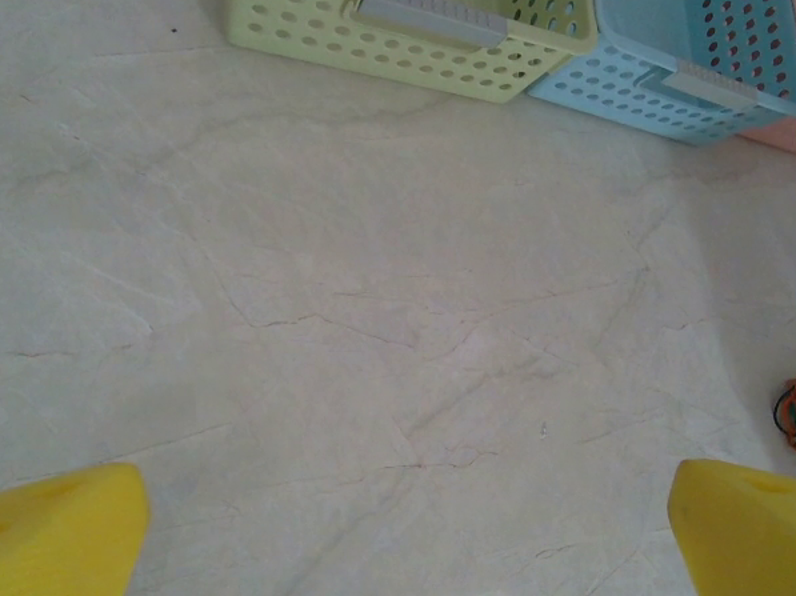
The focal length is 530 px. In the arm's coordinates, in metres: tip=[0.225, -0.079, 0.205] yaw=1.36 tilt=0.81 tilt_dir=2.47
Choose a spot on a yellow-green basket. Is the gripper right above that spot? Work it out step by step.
Yellow-green basket: pixel (468, 32)
Going straight down, the gripper lands at: (244, 451)
Offset right in the picture ≈ 0.085 m
Offset up in the picture ≈ 0.207 m
Picture right, in the arm's axes = (cos(yaw), sin(yaw)) = (cos(1.36), sin(1.36)) = (0.209, 0.978)
Picture up, in the arm's axes = (-sin(yaw), cos(yaw)) = (-0.978, 0.209)
Move = offset right × picture right + offset up × picture up = 0.085 × (0.209, 0.978) + 0.207 × (-0.978, 0.209) = (-0.185, 0.126) m
Goal = tip + move = (0.225, -0.079) + (-0.185, 0.126) = (0.040, 0.047) m
Distance to move = √((-0.185)² + 0.126²) = 0.224 m
Lined up (within 0.02 m)? 0.224 ≥ 0.02, so no
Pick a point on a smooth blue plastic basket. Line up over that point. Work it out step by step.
Smooth blue plastic basket: pixel (699, 72)
Going straight down, the gripper lands at: (244, 451)
Offset right in the picture ≈ 0.252 m
Offset up in the picture ≈ 0.229 m
Picture right, in the arm's axes = (cos(yaw), sin(yaw)) = (cos(1.36), sin(1.36)) = (0.209, 0.978)
Picture up, in the arm's axes = (-sin(yaw), cos(yaw)) = (-0.978, 0.209)
Move = offset right × picture right + offset up × picture up = 0.252 × (0.209, 0.978) + 0.229 × (-0.978, 0.209) = (-0.171, 0.294) m
Goal = tip + move = (0.225, -0.079) + (-0.171, 0.294) = (0.054, 0.215) m
Distance to move = √((-0.171)² + 0.294²) = 0.340 m
Lined up before the move (within 0.02 m)? 0.340 ≥ 0.02, so no
